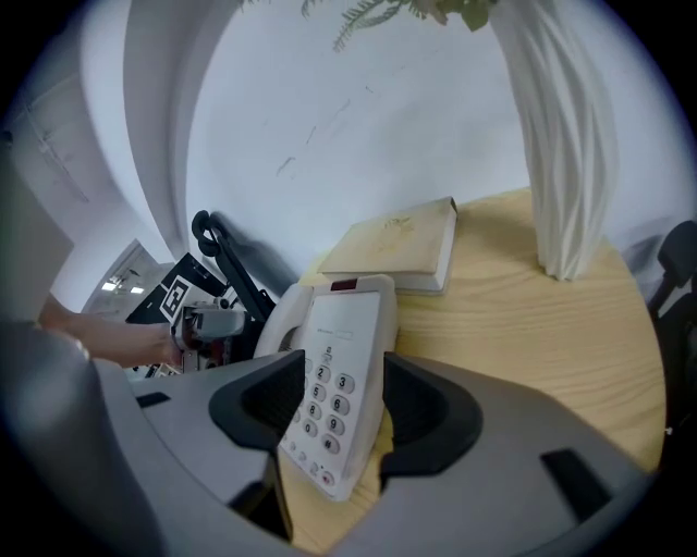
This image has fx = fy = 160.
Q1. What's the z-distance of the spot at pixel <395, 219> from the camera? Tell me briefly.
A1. From the viewpoint of this photo, the spot at pixel <395, 219> is 27.0 centimeters away.

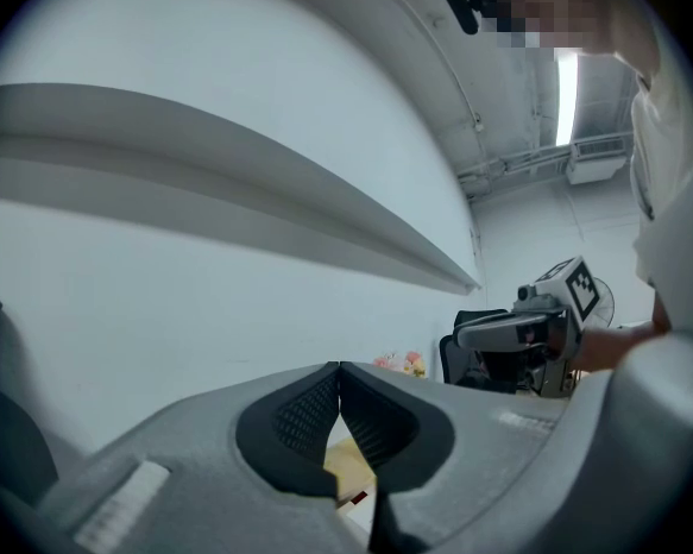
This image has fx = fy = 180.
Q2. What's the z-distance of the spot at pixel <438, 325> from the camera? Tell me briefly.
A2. From the viewpoint of this photo, the spot at pixel <438, 325> is 115.7 centimeters away.

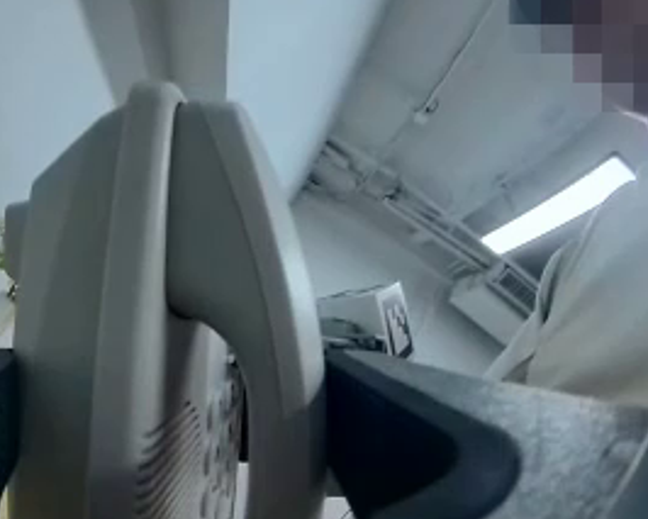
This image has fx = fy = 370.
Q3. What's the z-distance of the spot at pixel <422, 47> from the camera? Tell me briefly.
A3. From the viewpoint of this photo, the spot at pixel <422, 47> is 208.0 centimeters away.

